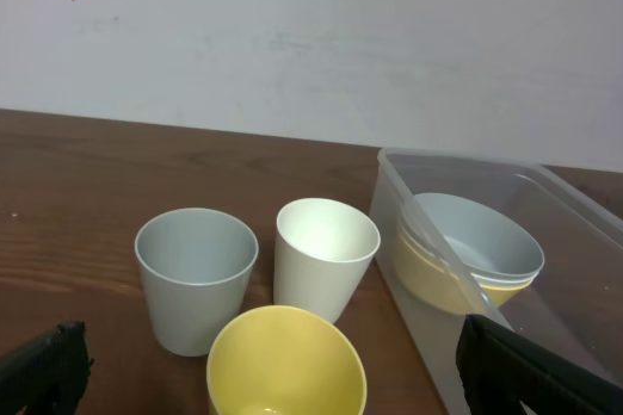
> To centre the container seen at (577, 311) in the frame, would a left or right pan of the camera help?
right
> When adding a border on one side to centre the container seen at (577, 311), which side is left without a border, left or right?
left
